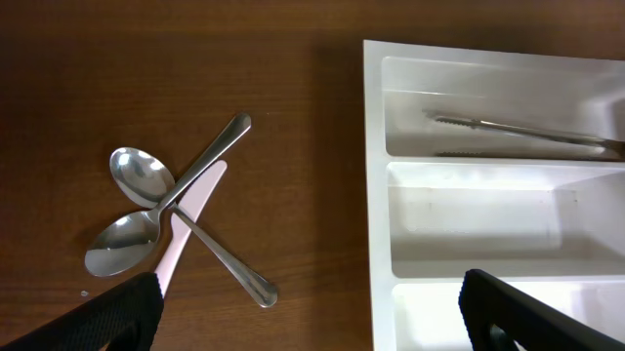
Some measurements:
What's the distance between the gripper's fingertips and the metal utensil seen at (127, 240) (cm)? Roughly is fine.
24 cm
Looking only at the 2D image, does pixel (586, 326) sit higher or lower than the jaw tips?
lower
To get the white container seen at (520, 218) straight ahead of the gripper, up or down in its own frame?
down
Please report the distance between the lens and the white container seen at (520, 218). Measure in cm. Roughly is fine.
33 cm
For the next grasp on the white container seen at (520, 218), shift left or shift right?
right
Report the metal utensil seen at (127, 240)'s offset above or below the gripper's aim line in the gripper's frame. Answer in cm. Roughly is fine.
down by 10 cm
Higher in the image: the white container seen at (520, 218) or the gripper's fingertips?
the white container seen at (520, 218)
